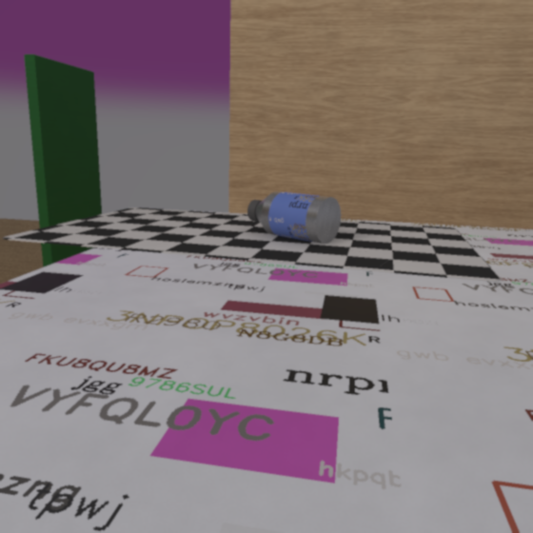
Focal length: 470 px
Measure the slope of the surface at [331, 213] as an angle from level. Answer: 90 degrees.
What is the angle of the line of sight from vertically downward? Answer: 76 degrees.
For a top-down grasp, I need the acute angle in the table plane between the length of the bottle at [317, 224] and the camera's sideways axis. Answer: 40 degrees.
